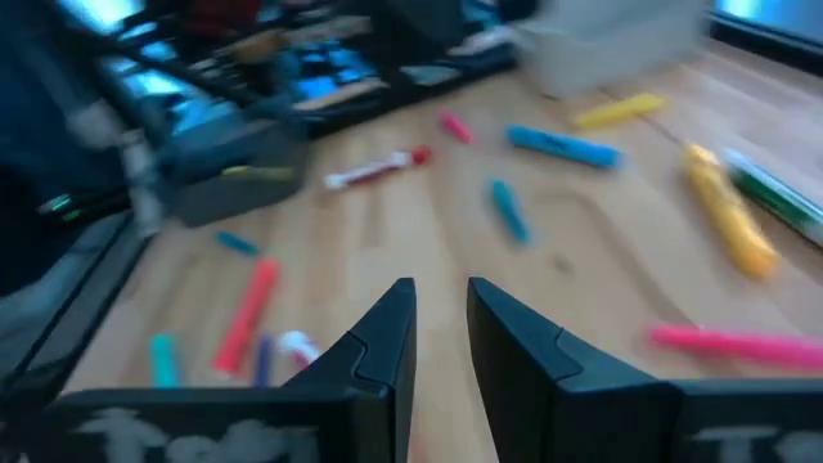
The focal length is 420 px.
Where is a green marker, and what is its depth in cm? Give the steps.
Position in the image: (759, 185)
Opposite edges: (766, 209), (784, 184)
Size in pixels = sqrt((784 - 766)^2 + (209 - 184)^2) = 31 px
Physical size: about 1.9 cm
Distance = focal length * physical size / size in pixels = 420 * 1.9 / 31 = 25.7 cm
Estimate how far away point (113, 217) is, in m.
0.650
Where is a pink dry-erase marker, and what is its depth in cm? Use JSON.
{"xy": [233, 349], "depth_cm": 33.0}
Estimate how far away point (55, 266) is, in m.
0.595
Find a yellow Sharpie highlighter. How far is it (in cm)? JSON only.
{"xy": [752, 252], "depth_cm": 24.6}
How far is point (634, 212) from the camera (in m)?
0.318
